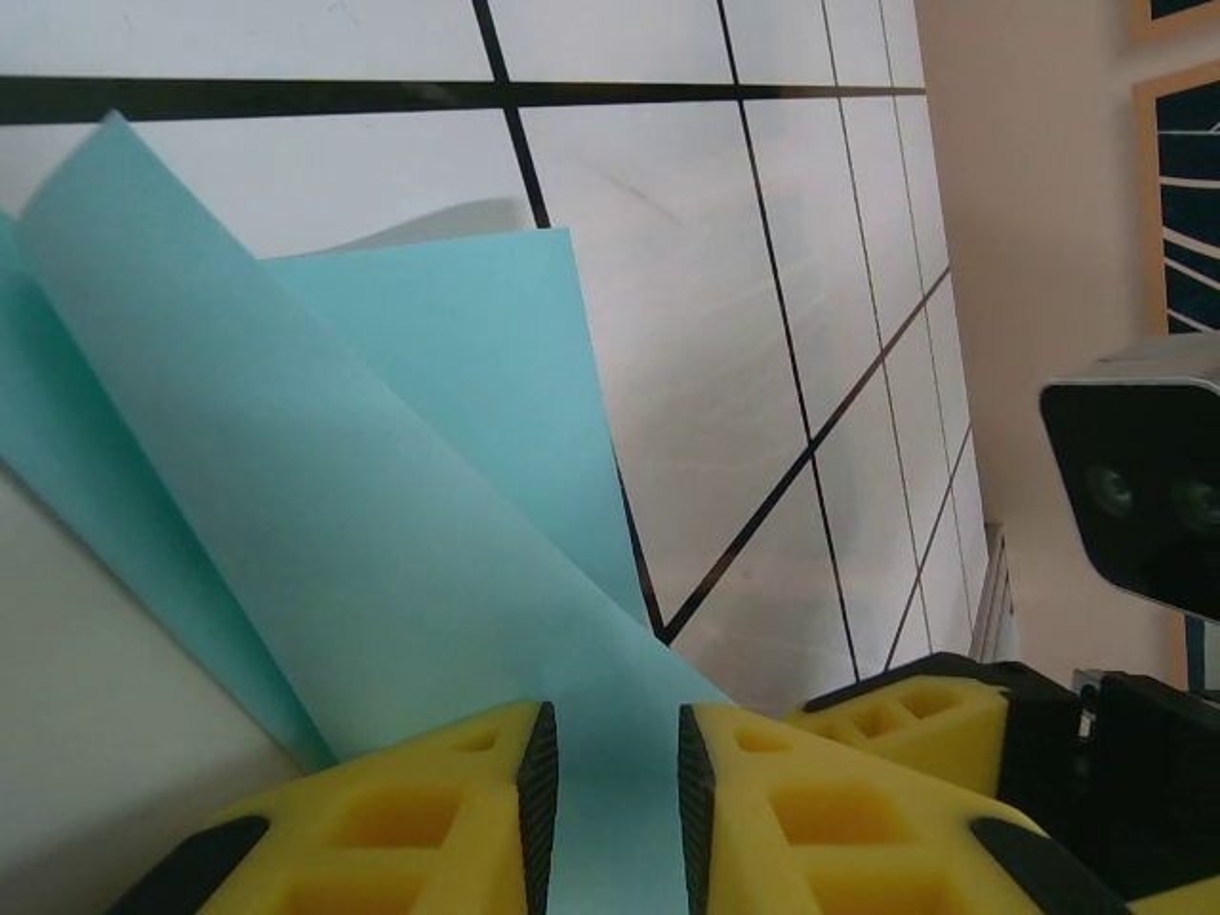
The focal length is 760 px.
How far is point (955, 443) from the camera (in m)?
0.430
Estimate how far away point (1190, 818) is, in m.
0.125
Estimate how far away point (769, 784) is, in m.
0.070
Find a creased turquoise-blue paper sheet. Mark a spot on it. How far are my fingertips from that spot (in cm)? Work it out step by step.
Where the fingertips would meet: pixel (617, 736), depth: about 9.4 cm
Creased turquoise-blue paper sheet: pixel (405, 595), depth: about 9.2 cm
Ahead = object depth - fingertip depth = 9.2 - 9.4 = -0.2 cm
Right of the fingertips: about -2.6 cm
Down from the fingertips: about -1.8 cm
Distance = sqrt(ahead^2 + right^2 + down^2) = sqrt((-0.2)^2 + (-2.6)^2 + (-1.8)^2) = 3.2 cm
